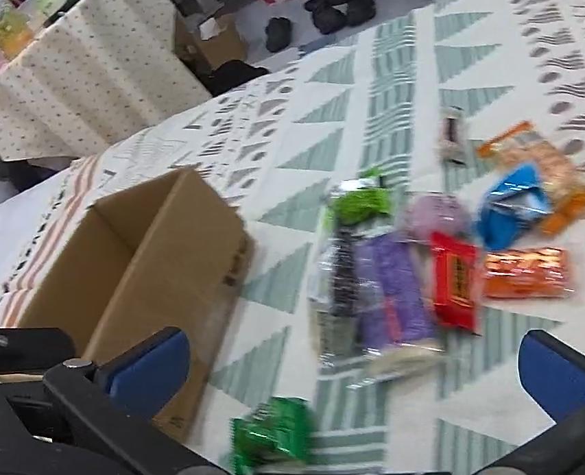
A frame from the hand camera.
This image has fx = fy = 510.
The estimated depth of pixel (511,64) from the camera is 43.0 centimeters.
The depth of pixel (181,149) is 73.4 centimeters.
From the camera, pixel (162,71) is more distant than pixel (439,212) by 72.4 centimeters.
